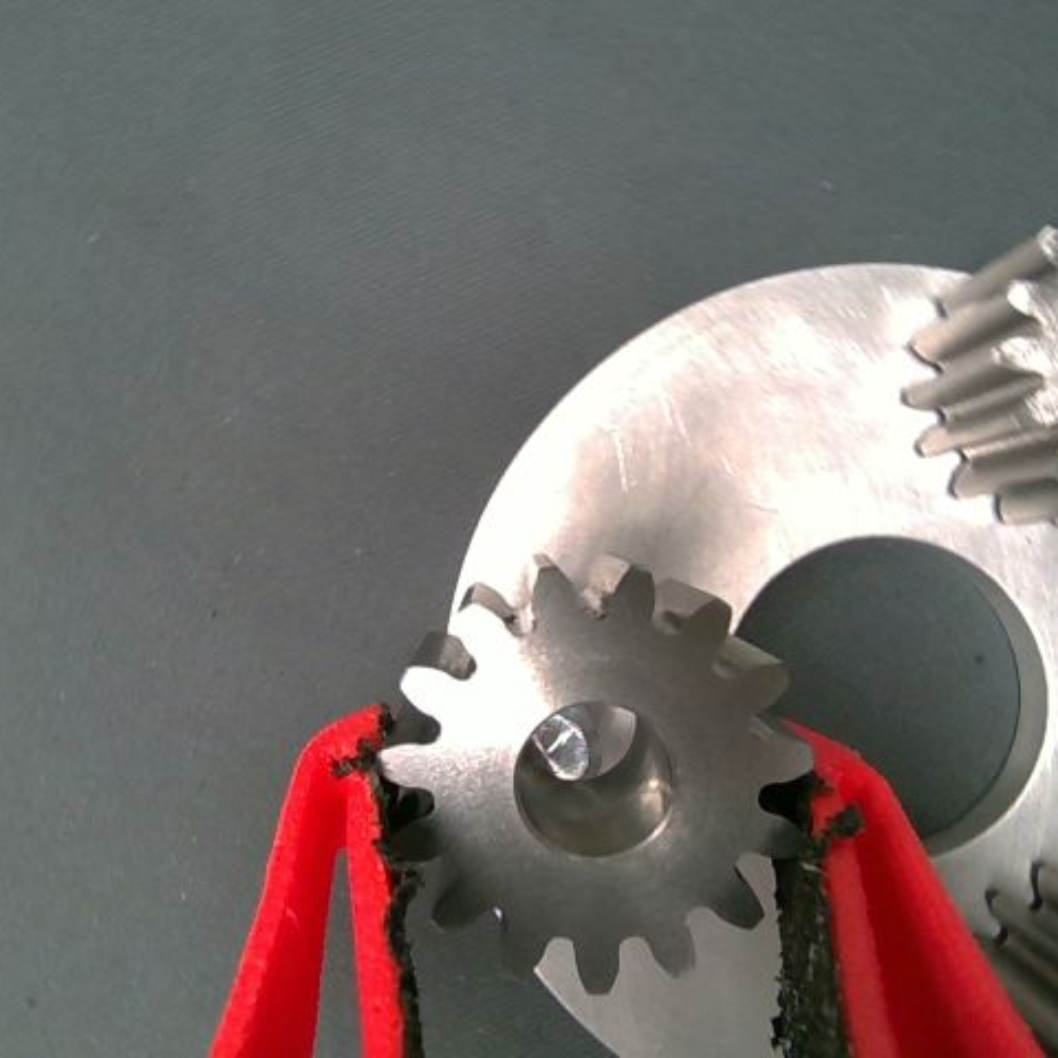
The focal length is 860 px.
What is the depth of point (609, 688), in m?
0.080
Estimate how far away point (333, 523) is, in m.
0.139
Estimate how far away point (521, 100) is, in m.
0.143
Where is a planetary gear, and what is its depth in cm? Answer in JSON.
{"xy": [642, 787], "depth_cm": 8.7}
